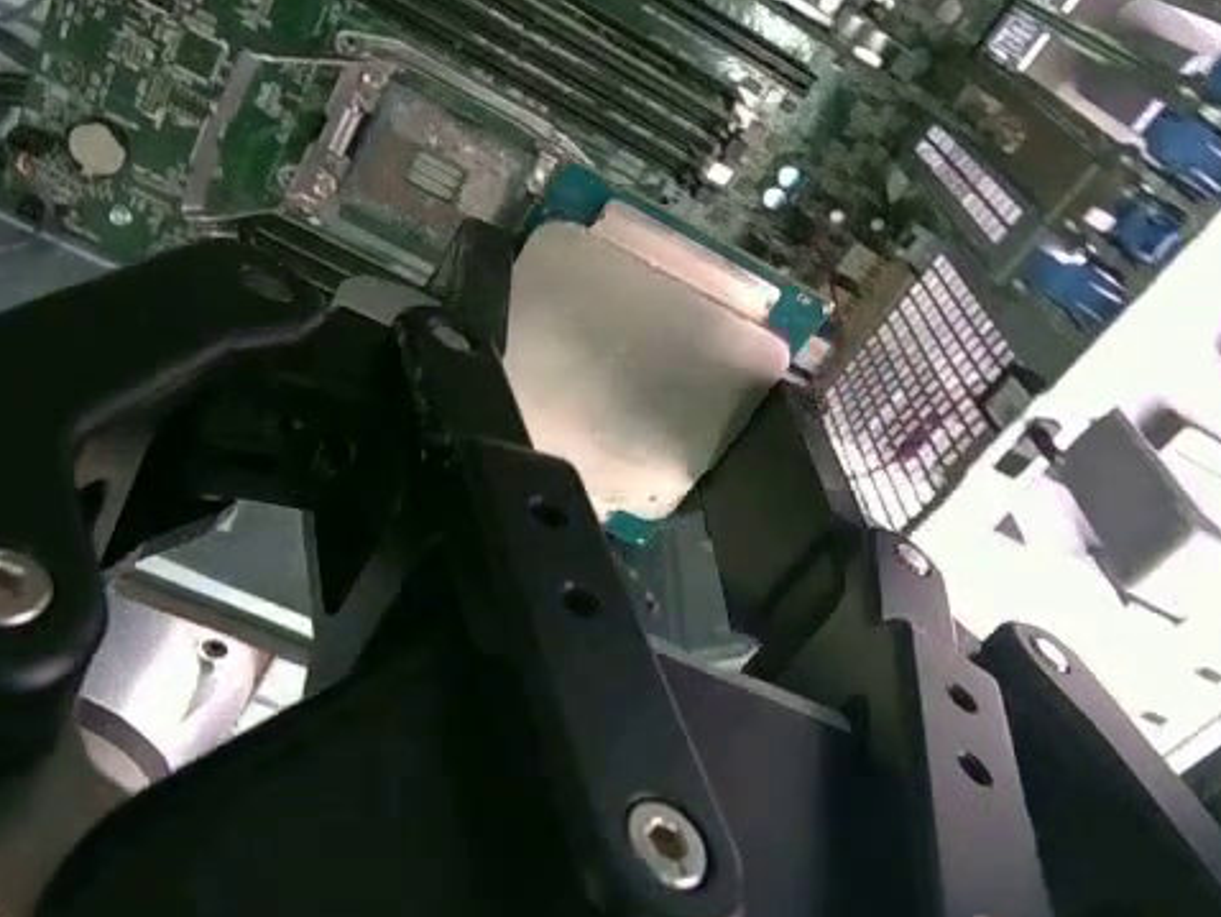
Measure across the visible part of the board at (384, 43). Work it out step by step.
Real span ≈ 32.9 cm
Opposite edges: (44, 43), (979, 43)
Span in pixels = 979 - 44 = 935 px
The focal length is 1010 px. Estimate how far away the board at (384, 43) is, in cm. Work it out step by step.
Depth = focal length * real span / span in pixels = 1010 * 32.9 / 935 = 35.5 cm
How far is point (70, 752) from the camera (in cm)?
6.3
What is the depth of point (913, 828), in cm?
7.6
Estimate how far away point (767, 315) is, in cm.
14.3
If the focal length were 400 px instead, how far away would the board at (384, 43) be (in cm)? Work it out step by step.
Depth = focal length * real span / span in pixels = 400 * 32.9 / 935 = 14.1 cm
